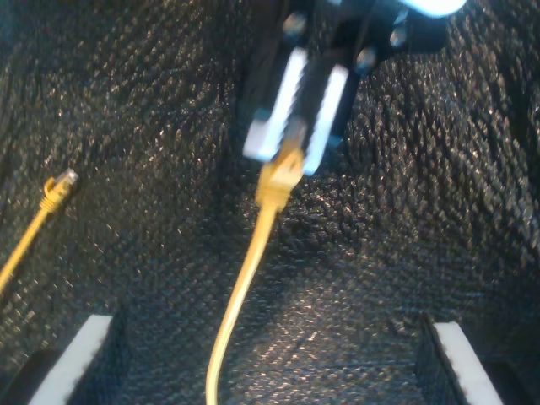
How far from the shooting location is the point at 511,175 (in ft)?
1.45

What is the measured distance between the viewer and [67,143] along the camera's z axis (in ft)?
1.42

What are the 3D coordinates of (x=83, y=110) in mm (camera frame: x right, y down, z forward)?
(-162, -76, 435)

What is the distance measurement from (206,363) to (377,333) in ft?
0.46

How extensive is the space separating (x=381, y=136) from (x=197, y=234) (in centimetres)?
17.7

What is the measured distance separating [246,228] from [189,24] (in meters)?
0.18

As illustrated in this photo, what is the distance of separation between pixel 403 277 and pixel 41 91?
34.1cm

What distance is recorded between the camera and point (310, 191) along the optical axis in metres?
0.43

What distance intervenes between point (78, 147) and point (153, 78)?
0.09 metres

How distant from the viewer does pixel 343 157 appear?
437mm

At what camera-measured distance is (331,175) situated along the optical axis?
435mm

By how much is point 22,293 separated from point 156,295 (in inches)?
4.29

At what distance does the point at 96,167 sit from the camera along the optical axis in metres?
0.43

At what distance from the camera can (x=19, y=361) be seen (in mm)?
413

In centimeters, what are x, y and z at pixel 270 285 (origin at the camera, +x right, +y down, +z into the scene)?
(-0.5, 7.0, 42.4)

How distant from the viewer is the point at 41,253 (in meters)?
0.42

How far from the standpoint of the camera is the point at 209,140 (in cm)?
43.5

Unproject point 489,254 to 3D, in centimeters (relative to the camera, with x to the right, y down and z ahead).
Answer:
(17.9, 4.5, 43.5)
